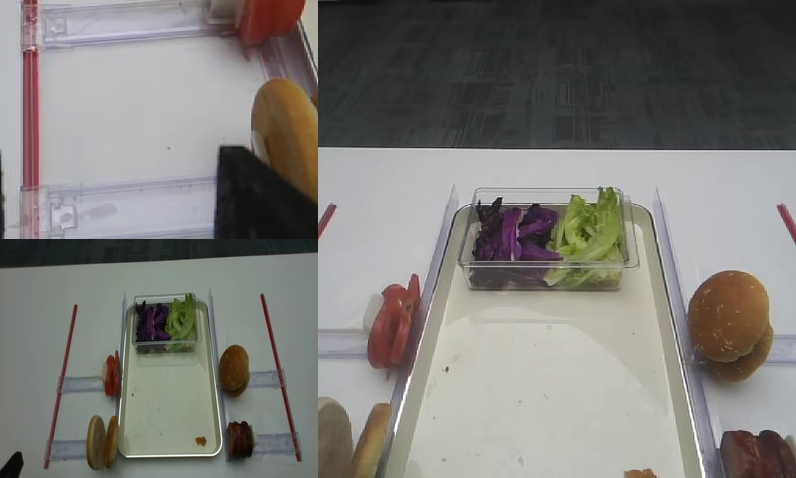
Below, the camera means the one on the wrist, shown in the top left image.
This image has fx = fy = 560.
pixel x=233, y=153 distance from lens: 0.116 meters.
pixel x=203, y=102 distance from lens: 0.379 meters.
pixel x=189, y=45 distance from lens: 0.399 meters.
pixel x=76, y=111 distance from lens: 0.369 meters.
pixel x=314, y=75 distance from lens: 0.372 meters.
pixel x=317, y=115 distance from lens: 0.268 meters.
